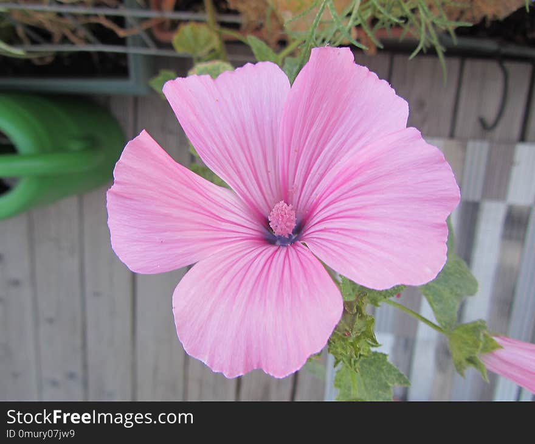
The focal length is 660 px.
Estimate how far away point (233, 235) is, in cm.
17.7
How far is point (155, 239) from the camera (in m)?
0.164
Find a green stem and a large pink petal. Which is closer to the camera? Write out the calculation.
Green stem: at (416, 315), depth ≈ 21.0 cm
Large pink petal: at (256, 308), depth ≈ 16.1 cm
Comparison: 16.1 < 21.0
Answer: large pink petal
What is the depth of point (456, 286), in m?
0.223
